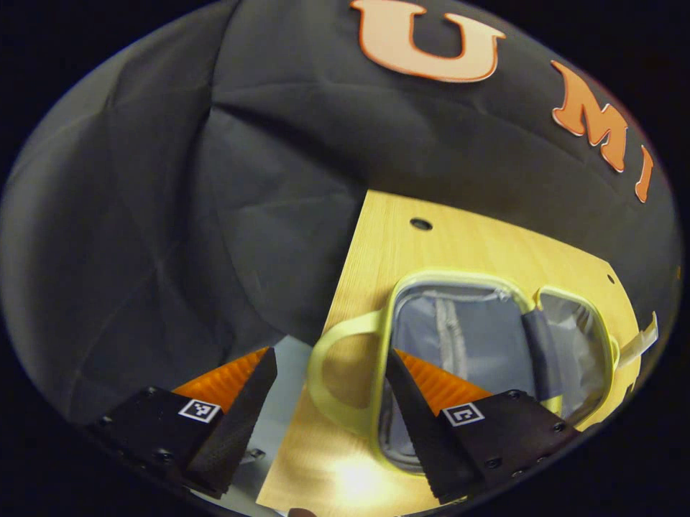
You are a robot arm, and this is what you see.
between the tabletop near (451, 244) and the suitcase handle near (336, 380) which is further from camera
tabletop
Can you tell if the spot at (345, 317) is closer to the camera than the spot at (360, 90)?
Yes
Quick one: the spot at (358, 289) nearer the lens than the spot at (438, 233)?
Yes
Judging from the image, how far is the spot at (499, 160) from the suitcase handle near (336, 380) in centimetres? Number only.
65.1
